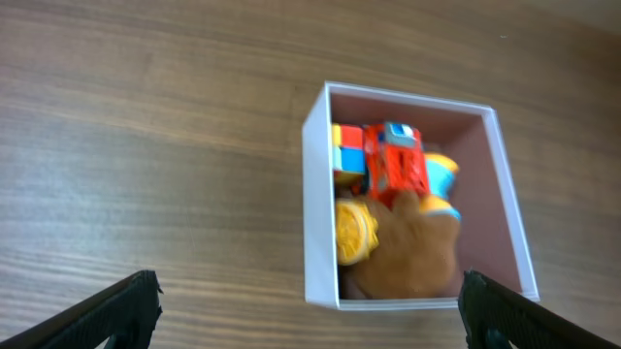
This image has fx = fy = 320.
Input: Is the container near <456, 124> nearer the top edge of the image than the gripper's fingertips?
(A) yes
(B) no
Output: A
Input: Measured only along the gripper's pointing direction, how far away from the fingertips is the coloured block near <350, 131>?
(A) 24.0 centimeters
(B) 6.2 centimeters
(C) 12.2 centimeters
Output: A
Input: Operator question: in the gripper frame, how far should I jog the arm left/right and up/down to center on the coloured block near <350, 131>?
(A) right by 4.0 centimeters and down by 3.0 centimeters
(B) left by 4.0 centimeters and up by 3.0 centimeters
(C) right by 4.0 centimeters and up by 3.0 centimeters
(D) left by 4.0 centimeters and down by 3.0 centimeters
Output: A
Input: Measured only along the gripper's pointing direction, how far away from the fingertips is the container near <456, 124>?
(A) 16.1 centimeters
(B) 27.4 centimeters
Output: B
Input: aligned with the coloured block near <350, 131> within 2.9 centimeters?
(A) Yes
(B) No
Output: B
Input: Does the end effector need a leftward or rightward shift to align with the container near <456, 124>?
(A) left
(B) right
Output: B
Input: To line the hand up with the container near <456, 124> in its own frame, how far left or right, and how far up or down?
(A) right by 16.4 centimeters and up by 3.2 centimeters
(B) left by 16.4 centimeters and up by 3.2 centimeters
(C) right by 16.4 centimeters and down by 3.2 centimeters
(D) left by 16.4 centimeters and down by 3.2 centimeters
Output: C
